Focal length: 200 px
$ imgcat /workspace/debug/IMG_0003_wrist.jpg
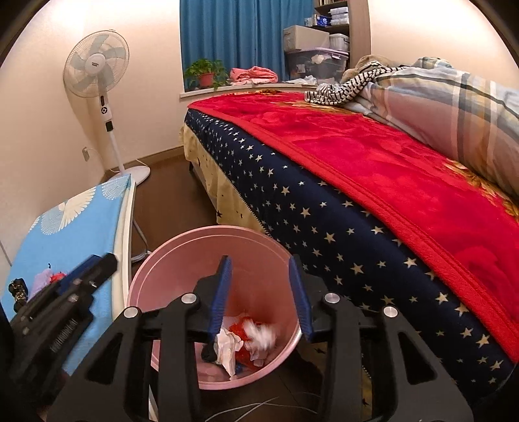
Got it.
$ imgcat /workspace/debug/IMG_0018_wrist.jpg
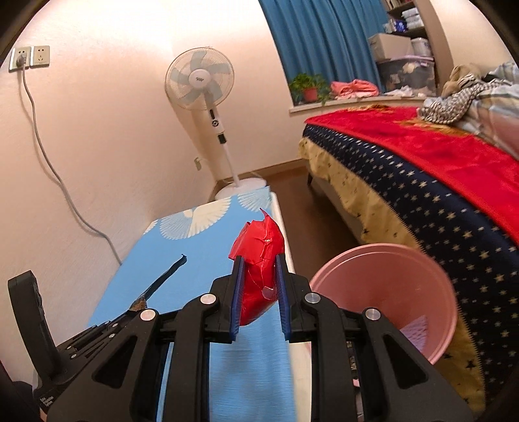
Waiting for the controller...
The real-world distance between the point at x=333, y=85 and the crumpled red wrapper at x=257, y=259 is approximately 2106 mm.
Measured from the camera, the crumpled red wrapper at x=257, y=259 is 119 mm away.
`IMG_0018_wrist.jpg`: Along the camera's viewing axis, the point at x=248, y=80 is 1248 mm out.
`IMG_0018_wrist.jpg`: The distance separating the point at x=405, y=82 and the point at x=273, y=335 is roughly 2397 mm.
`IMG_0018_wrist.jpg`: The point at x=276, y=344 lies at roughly 213 mm from the camera.
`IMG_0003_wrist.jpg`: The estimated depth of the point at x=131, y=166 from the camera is 1291 mm.
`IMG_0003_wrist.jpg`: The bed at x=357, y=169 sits 195 mm from the camera.
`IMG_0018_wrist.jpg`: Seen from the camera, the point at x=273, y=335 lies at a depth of 227 mm.
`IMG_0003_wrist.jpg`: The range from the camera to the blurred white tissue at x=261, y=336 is 364 mm.
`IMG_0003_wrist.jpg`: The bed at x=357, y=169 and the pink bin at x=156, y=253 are 306 mm apart.
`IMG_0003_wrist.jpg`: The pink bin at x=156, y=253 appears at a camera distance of 284 mm.
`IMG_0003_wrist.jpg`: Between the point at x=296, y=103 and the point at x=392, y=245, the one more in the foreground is the point at x=392, y=245.
